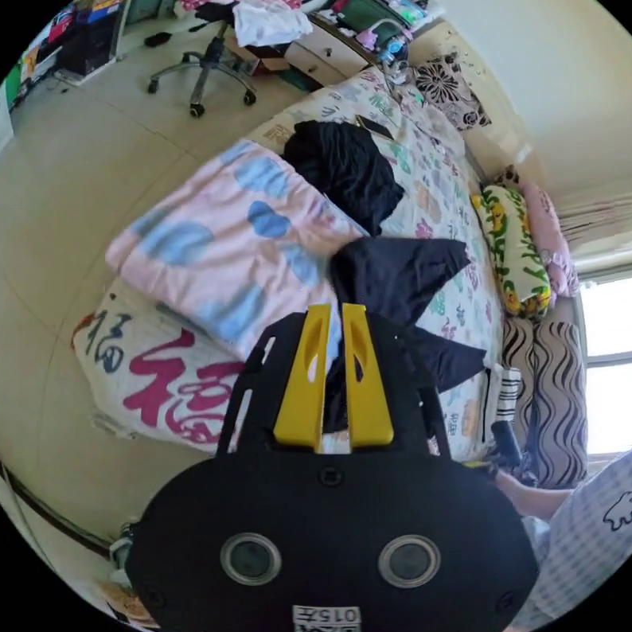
Quick one: depth of the spot at pixel 263,220 in centimetres?

23.3

Give me the range from the camera to the spot at pixel 388,371. In centimetres, please.

8.2

what's the real distance the spot at pixel 162,388 to the spot at pixel 263,220
In centimetres, please.

25.8

the depth at the spot at pixel 285,415 in centimetres?

7.0

How far away does the spot at pixel 503,417 sit from the point where this was shot in centimetres?

71.1

Let me know how far beyond the spot at pixel 189,150 the spot at pixel 443,130 sits along the viewing direction. In centimetres, please.

21.3

What's the length of the vector from the spot at pixel 503,417 to the spot at pixel 388,371 in centimetres?

109.9

Would you say the spot at pixel 162,388 sits under 50 centimetres away from the camera? (yes/no)

yes

